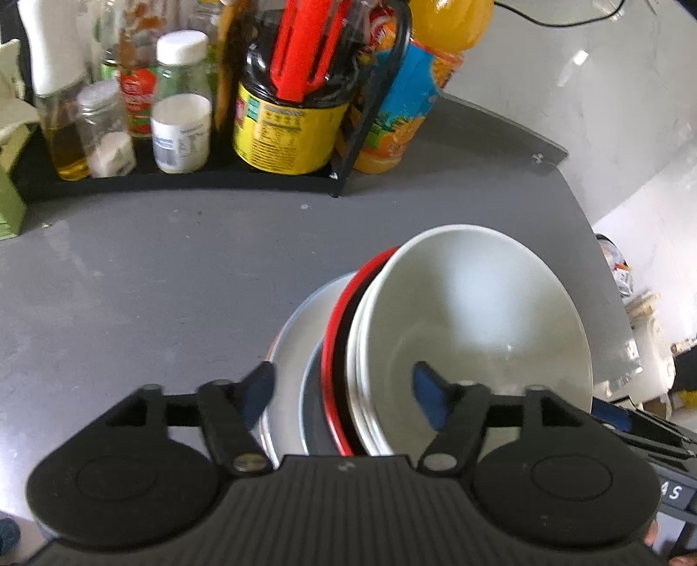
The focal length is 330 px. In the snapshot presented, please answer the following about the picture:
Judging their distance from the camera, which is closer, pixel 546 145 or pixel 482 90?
pixel 482 90

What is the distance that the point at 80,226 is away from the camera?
0.227m

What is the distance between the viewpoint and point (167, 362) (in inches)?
8.44

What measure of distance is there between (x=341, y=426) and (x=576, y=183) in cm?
97.1

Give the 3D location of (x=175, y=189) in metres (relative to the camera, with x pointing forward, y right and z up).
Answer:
(0.276, -0.166, 0.099)

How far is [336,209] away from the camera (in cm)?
32.7

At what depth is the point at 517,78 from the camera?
0.416m

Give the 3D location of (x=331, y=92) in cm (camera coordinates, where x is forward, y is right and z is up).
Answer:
(22.8, -1.0, 16.0)

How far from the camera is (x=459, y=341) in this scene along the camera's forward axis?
205mm

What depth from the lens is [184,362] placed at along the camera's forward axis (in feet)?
0.718

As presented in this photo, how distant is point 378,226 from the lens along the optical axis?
335 mm

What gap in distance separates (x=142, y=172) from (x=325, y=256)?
0.205 meters

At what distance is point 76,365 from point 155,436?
0.208m

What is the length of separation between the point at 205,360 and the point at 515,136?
0.652 m

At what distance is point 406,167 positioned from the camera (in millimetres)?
397

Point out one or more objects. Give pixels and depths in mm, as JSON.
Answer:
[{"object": "grey counter", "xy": [153, 283], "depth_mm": 234}, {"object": "dark yellow-labelled bottle", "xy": [287, 126], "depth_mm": 238}, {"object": "red-rimmed bowl", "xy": [335, 348], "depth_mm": 139}, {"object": "black rack", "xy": [174, 183], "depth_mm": 268}, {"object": "white bowl", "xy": [470, 323], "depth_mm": 202}, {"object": "pale wide plate", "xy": [292, 348], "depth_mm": 212}]

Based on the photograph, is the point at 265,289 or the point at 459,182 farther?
the point at 459,182

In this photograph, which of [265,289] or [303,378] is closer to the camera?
[303,378]
